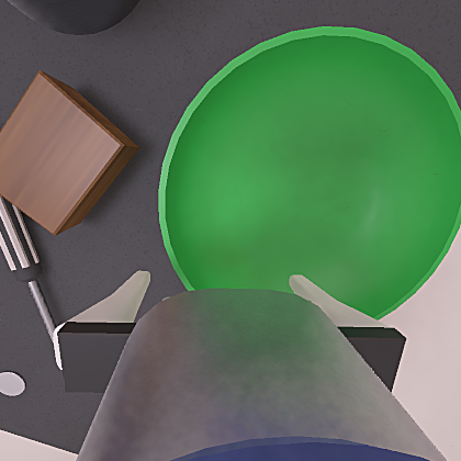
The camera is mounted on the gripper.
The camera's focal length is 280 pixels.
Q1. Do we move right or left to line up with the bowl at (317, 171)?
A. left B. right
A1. B

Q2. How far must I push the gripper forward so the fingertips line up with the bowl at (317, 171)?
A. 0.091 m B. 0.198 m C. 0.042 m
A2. C

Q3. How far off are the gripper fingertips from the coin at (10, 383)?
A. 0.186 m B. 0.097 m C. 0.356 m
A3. A

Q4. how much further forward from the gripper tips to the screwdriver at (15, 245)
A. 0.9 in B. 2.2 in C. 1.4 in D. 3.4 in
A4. C

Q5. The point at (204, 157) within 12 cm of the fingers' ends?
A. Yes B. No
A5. A

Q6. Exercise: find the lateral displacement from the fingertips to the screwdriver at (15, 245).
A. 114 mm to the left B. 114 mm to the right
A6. A

